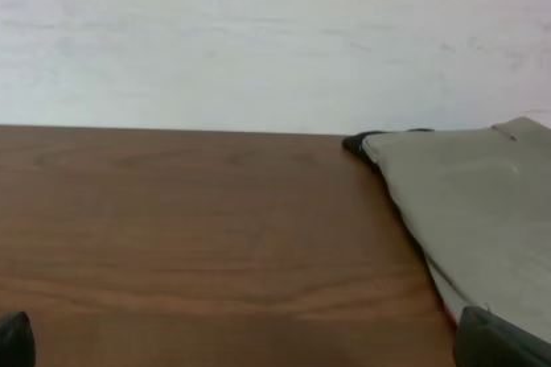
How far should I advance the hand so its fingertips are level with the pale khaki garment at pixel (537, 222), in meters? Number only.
0.288
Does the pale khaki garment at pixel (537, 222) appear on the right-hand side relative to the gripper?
Yes.
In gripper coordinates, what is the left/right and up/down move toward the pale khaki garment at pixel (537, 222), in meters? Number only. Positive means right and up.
[0.282, -0.128]
